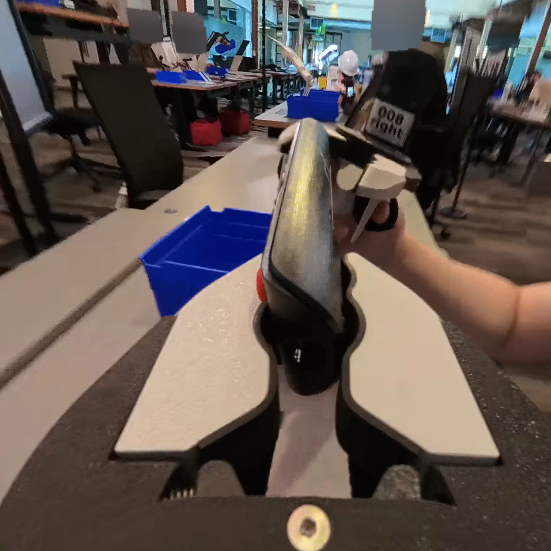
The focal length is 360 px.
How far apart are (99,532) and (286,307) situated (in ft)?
0.18

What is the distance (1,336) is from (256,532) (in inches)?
21.80

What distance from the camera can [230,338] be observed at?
3.50 inches

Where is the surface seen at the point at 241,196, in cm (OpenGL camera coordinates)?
(-9.1, 23.3, -107.5)

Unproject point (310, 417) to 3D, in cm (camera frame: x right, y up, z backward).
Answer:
(4.2, -15.5, -38.4)

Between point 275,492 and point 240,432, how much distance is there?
0.30m

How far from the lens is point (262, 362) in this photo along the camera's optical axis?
8.1 cm

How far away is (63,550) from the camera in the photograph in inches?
2.08

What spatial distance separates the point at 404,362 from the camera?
3.10 inches

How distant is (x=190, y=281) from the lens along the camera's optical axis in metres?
0.47

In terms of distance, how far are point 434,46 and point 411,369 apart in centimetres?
29.7

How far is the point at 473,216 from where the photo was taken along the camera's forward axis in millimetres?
2964

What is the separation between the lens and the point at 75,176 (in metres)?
3.30

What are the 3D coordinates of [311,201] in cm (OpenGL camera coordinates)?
(1.3, 2.5, -11.9)

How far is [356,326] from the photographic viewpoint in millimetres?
96

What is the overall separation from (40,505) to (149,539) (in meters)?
0.02

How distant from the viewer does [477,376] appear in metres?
0.07
